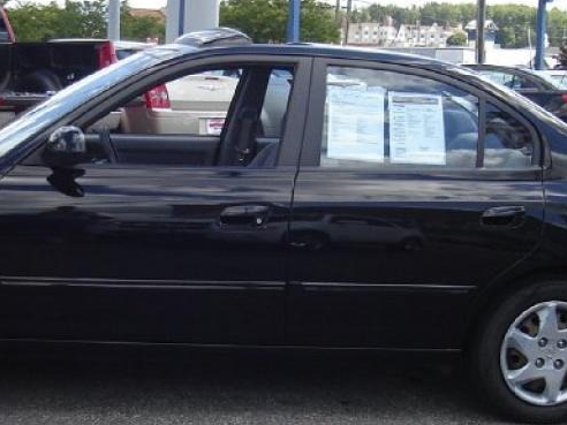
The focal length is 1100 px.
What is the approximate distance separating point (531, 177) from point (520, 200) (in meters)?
0.14

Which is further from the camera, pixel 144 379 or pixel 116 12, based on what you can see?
pixel 116 12

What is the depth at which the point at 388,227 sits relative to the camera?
4696mm

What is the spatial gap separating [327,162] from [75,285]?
120cm

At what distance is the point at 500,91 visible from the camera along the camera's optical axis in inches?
198

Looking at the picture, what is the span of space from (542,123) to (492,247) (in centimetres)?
64

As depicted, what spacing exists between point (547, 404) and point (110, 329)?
6.37 feet

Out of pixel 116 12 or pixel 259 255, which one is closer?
pixel 259 255

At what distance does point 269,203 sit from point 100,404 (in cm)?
117

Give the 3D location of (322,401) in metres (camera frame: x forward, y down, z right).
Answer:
(5.10, 0.87, 0.18)

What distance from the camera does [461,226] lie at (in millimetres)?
4760

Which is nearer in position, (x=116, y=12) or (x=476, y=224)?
(x=476, y=224)

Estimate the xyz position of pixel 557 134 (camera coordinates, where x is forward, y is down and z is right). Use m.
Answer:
(5.02, -0.35, 1.21)

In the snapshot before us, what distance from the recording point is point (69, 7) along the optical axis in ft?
212

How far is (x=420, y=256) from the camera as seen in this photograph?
15.5 feet

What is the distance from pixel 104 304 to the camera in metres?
4.54

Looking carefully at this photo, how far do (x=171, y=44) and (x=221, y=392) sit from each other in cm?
166

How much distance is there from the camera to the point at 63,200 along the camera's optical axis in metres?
4.51

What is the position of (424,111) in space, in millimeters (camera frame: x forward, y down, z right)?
(4936, -447, 619)

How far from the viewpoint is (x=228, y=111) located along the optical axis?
5335mm

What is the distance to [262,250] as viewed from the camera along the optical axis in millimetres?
4600
